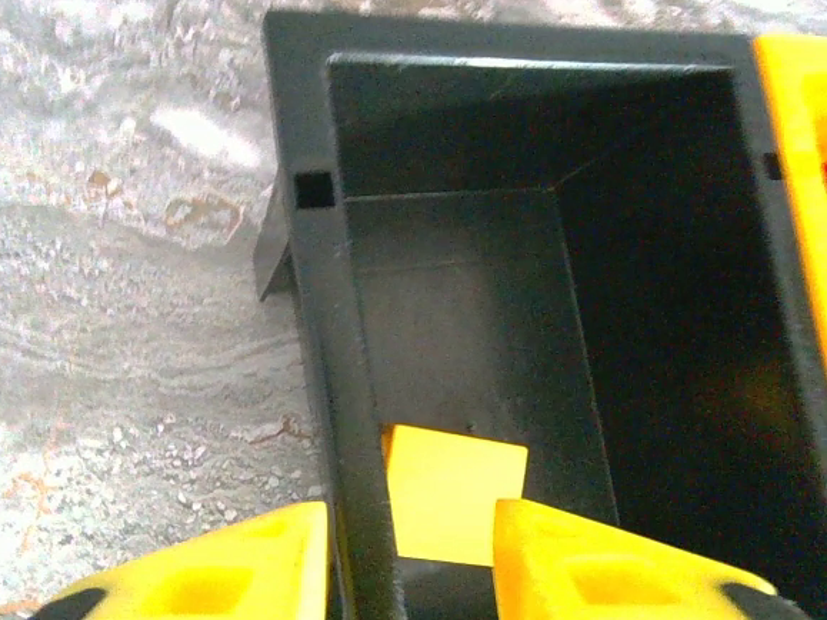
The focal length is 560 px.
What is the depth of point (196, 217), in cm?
16.7
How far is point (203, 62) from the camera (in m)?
0.17
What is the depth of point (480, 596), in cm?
17.4
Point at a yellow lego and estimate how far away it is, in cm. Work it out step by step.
Position in the image: (457, 492)
Endpoints: (441, 562), (456, 434)
Apparent span = √((456 - 441)² + (562 - 434)²) = 129 px
Real span ≈ 3.2 cm
Depth = focal length · real span / apparent span = 560 · 3.2 / 129 = 13.9 cm
